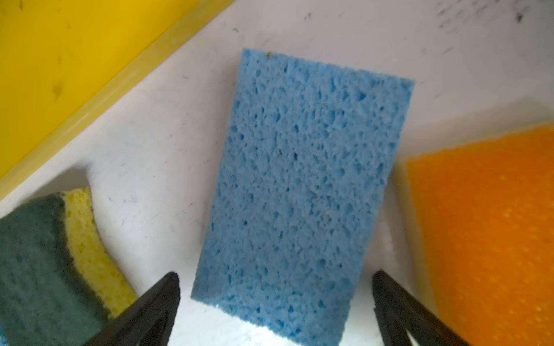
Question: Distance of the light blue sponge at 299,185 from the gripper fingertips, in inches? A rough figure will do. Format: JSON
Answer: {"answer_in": 2}

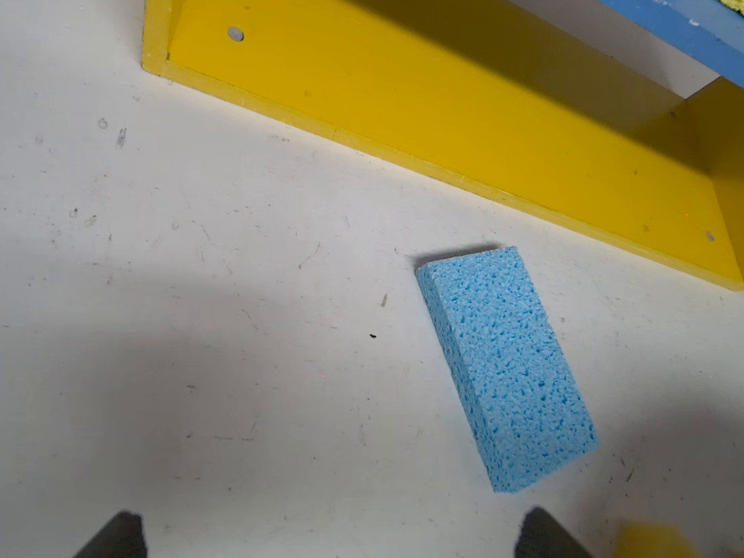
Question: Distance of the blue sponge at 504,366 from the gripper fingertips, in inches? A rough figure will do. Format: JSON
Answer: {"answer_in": 7}

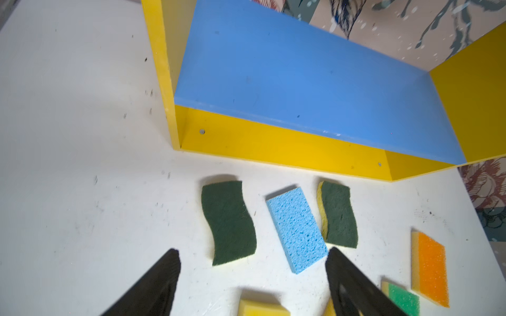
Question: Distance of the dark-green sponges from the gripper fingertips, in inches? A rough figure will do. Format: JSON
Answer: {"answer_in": 7}

